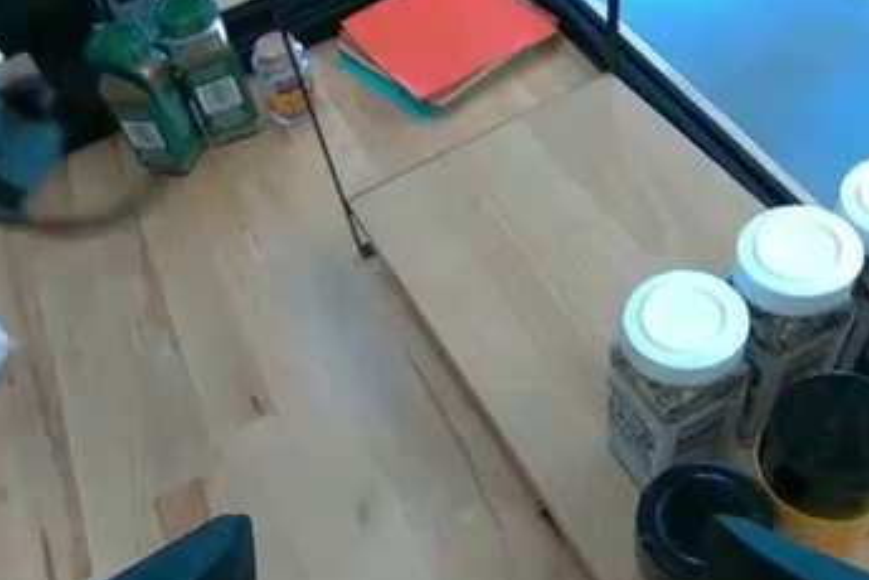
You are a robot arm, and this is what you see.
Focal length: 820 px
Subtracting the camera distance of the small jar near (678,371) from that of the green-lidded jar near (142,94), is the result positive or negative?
positive
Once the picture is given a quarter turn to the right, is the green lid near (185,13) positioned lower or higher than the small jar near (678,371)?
higher
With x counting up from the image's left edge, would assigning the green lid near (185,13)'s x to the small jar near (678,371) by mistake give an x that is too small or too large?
too small
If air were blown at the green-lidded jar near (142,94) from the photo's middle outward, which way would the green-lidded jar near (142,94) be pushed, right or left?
left
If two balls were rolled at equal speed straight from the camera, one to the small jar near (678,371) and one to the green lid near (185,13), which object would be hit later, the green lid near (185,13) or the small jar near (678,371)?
the green lid
